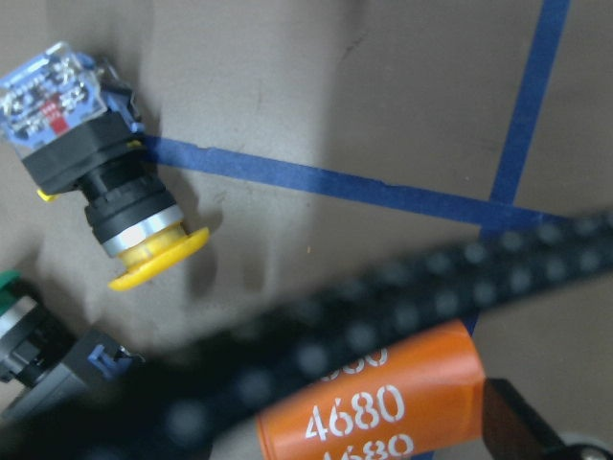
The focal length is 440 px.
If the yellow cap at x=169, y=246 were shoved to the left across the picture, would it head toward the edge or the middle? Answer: the edge
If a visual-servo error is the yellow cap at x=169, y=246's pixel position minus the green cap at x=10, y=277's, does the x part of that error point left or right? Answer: right
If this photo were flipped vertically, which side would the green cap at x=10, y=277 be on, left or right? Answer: left
